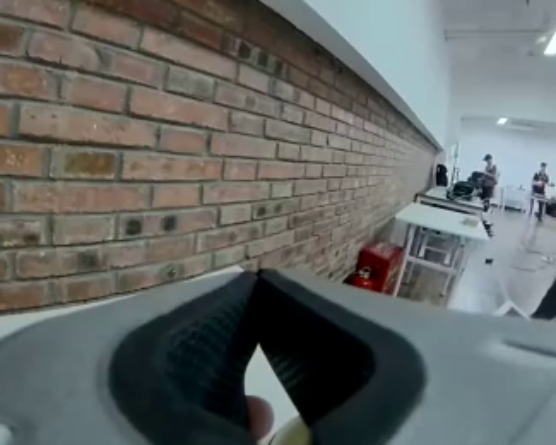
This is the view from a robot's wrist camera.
How far apart, point to point, are the surface at (82, 79) and the surface at (154, 105), in metres? Roughly is fine. Leave out the unit.
Answer:
0.14
How far apart, point to point, are the surface at (361, 276) and the surface at (100, 21), in metres? Roughly is fine. Leave out the unit.
Answer:
1.64
How far apart, point to point, are the surface at (419, 271) and the surface at (392, 93), in metres? Roughly is fine. Leave out the unit.
Answer:
2.26
Next: depth of the surface at (392, 93) minus depth of the surface at (82, 79). Measure in metres. Roughly is fine. Leave out the unit.
Answer:
0.76
Is the surface at (154, 105) or the surface at (476, 124) the nearer one?
Answer:
surface at (154, 105)
How far is the surface at (361, 276) from me, looking through this camera, in metres? Roughly is fine. Leave out the unit.
Answer:
1.56
In this image, is the surface at (100, 21) over 0.2 m away from the camera?
Answer:
yes
Distance of the surface at (419, 271) from camera < 1.3 m?
Answer:
no
